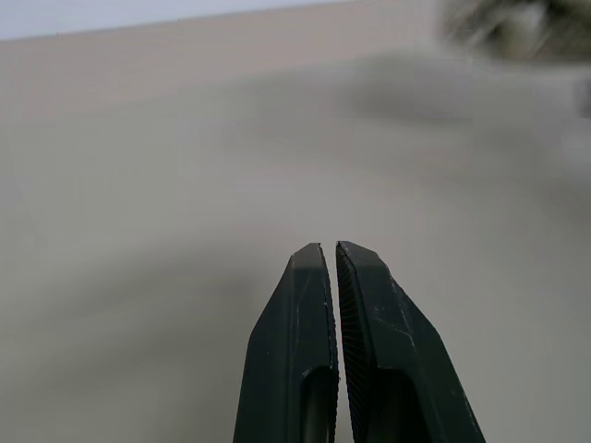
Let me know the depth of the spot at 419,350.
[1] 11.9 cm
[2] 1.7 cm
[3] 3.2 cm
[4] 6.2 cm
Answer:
4
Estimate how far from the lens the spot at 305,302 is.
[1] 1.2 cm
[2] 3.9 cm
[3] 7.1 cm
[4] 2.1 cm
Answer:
3
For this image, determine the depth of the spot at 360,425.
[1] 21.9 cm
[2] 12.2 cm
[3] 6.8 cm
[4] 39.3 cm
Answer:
3
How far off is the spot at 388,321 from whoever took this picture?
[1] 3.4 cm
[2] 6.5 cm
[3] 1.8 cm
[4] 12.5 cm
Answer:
2
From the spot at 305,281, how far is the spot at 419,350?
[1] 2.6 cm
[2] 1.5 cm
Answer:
1
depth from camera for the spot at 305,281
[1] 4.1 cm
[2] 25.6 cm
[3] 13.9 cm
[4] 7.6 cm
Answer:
4
